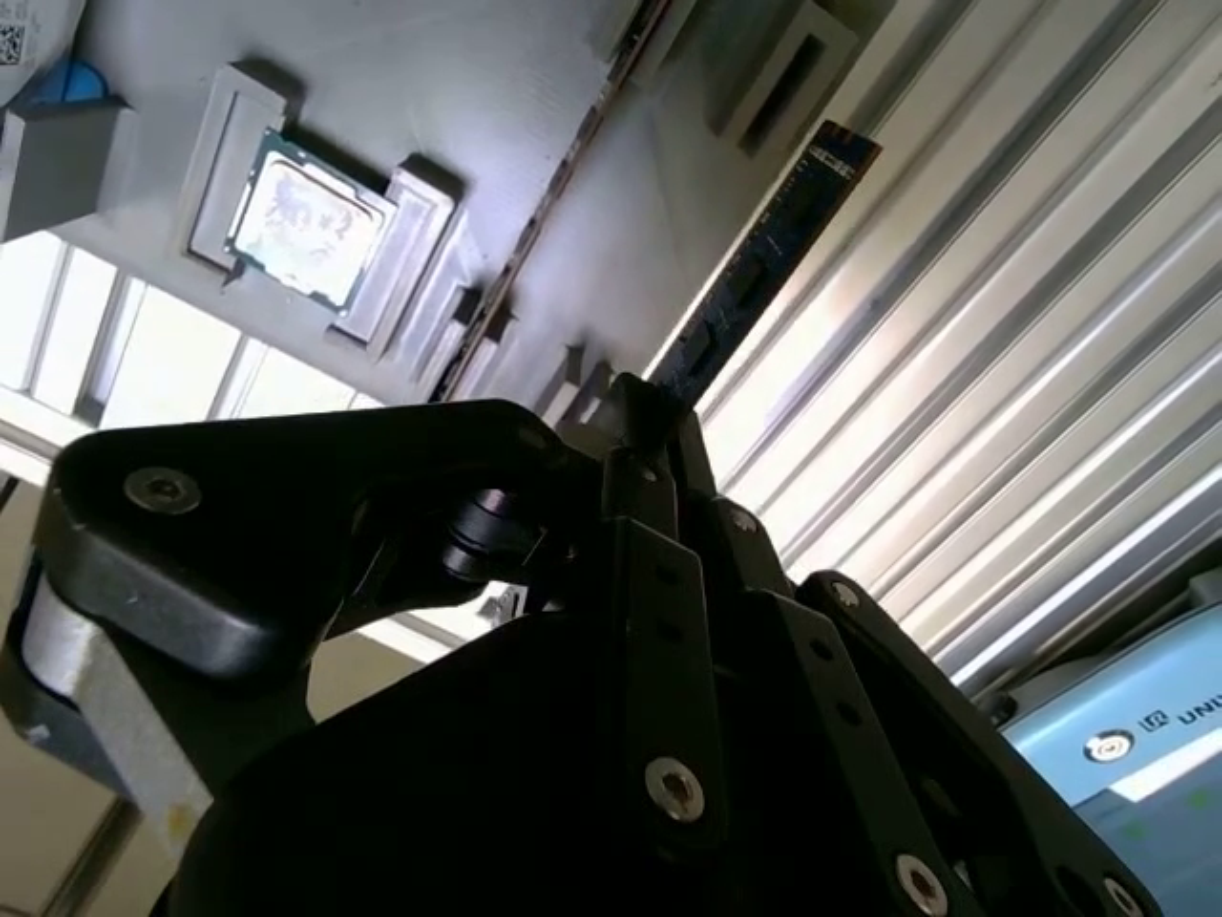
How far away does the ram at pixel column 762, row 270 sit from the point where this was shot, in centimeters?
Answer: I'd estimate 13.8 cm.
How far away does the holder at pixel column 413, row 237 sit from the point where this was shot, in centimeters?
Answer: I'd estimate 20.9 cm.
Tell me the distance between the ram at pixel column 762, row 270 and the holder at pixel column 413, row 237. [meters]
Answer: Roughly 0.112 m in a straight line.
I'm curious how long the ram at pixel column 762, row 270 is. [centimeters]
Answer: 5.8 cm, roughly.
